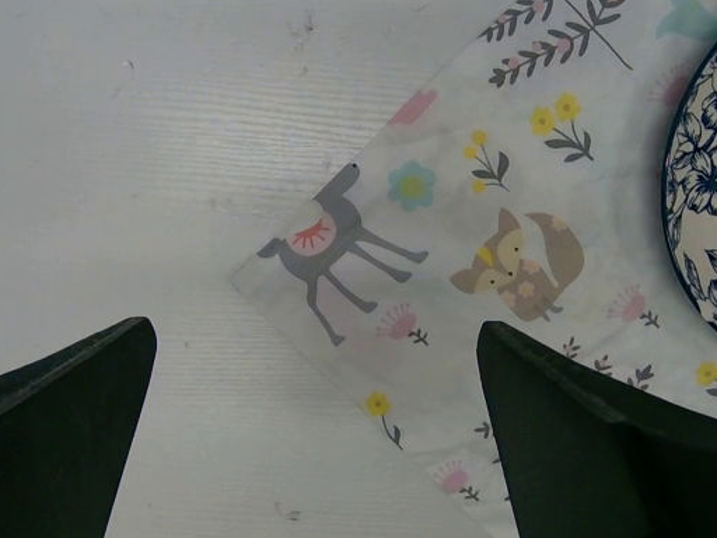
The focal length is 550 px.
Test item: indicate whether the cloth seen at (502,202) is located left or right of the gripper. right
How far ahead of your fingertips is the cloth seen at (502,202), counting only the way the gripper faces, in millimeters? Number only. 132
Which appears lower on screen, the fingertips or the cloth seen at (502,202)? the fingertips
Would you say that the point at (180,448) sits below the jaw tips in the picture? yes
